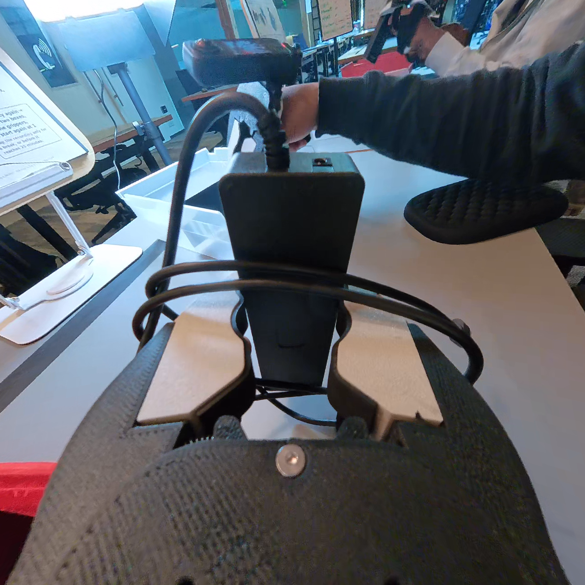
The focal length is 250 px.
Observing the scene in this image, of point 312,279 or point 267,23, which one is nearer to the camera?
point 312,279

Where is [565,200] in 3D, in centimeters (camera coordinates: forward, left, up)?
(31.1, -34.6, 11.6)

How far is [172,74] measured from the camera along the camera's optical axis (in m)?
4.943

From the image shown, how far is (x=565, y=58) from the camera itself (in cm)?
26.1

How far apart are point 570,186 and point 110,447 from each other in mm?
1071

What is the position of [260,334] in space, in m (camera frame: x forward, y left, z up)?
(0.131, 0.017, -0.022)

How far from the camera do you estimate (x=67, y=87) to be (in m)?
3.685

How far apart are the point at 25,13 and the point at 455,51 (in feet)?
18.499

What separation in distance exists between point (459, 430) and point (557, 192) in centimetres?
43.4

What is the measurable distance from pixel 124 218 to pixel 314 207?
2646mm

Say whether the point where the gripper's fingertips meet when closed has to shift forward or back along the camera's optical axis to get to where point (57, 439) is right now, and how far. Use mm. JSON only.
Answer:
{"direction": "forward", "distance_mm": 93}

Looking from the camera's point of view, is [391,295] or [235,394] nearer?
[235,394]

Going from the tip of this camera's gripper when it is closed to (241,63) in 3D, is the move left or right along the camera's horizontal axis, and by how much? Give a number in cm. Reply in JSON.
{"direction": "left", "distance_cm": 5.2}

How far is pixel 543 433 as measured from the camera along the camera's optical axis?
0.169 m

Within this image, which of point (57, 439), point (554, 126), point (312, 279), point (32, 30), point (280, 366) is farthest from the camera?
point (32, 30)

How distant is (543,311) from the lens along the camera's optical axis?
22.9 cm

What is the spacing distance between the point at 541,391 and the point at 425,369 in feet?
0.632

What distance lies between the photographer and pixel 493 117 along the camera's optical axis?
29.2 cm

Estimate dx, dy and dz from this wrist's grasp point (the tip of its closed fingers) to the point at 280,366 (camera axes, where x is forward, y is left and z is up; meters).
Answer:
(0.006, 0.007, -0.055)

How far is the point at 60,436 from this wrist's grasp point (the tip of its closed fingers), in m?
0.285

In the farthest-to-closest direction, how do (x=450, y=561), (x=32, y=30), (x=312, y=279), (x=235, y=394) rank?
(x=32, y=30), (x=312, y=279), (x=235, y=394), (x=450, y=561)

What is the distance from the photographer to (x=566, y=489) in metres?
0.148

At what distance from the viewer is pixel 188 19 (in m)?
4.394

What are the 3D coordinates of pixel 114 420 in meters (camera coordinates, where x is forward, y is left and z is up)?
(0.060, 0.044, -0.031)

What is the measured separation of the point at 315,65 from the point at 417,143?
5186mm

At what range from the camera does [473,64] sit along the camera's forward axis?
52.7cm

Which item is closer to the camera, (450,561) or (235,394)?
(450,561)
